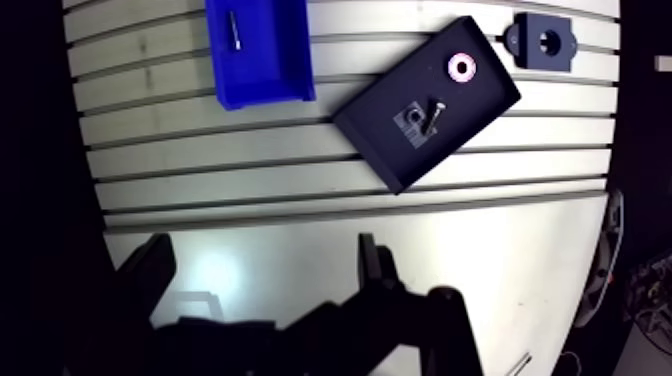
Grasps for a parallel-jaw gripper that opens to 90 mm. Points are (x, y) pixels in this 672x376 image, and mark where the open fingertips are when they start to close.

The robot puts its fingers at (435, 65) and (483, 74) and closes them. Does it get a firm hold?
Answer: Yes

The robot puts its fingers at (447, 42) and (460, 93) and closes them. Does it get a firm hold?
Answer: Yes

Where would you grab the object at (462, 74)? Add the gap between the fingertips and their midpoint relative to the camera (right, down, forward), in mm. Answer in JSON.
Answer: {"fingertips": [[456, 90], [461, 44]], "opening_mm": 60, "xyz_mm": [158, -162, 437]}

